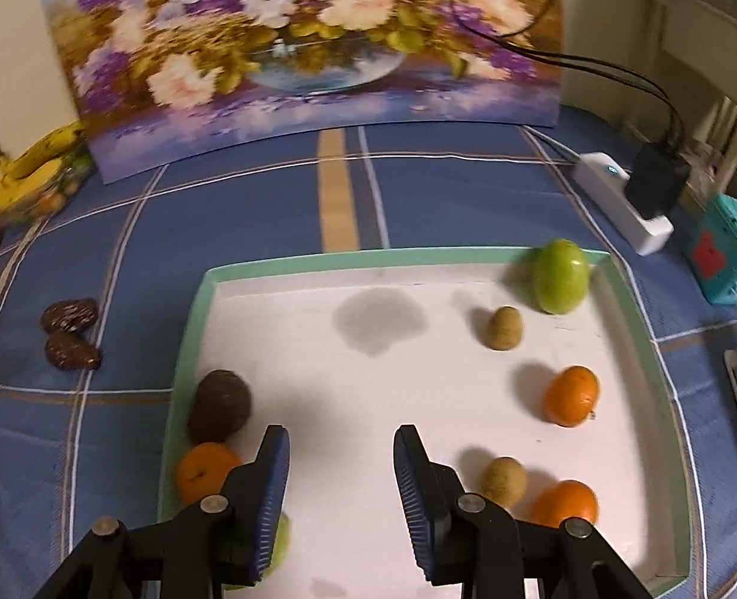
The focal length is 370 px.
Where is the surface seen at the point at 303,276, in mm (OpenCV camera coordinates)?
(-43, -16, 240)

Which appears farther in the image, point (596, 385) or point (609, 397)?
point (609, 397)

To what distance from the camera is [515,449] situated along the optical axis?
0.181 m

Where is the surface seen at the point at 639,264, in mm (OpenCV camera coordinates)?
(245, -39, 262)

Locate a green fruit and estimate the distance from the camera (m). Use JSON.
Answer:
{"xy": [559, 275], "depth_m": 0.204}

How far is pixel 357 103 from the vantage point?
0.364m

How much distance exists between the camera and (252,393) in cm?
20.6

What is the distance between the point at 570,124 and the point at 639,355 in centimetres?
36.5

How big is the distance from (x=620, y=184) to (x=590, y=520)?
300 mm

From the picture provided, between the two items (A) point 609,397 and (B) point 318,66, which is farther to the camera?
(B) point 318,66

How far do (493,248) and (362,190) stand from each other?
0.128 meters

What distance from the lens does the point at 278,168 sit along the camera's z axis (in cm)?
33.6

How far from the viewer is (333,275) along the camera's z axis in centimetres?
24.1

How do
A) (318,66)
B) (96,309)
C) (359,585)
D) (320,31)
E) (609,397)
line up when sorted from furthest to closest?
(318,66)
(320,31)
(96,309)
(609,397)
(359,585)

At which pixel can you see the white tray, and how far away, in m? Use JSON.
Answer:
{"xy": [202, 303], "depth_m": 0.218}

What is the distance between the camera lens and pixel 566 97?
17.29 inches

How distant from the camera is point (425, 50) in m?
0.327

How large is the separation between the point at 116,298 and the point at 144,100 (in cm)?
24.5

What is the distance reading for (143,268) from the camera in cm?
27.2
